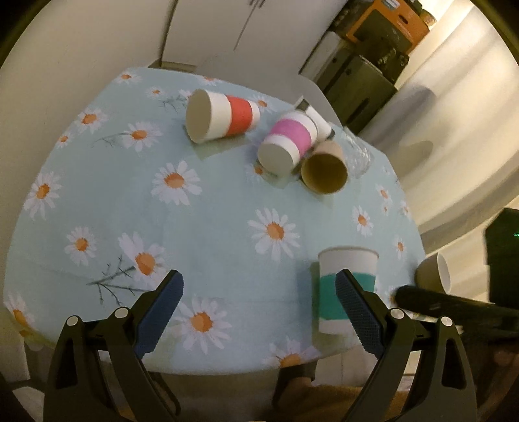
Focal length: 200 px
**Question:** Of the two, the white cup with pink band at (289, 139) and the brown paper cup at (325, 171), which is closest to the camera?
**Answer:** the white cup with pink band

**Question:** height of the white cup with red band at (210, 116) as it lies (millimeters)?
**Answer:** 69 millimetres

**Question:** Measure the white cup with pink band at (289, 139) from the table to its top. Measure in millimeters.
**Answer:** 65 millimetres

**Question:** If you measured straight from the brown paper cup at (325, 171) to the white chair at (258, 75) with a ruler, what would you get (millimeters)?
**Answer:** 488 millimetres

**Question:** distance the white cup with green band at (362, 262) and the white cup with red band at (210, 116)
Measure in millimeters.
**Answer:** 230 millimetres

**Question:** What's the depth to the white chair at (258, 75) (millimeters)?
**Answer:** 552 millimetres

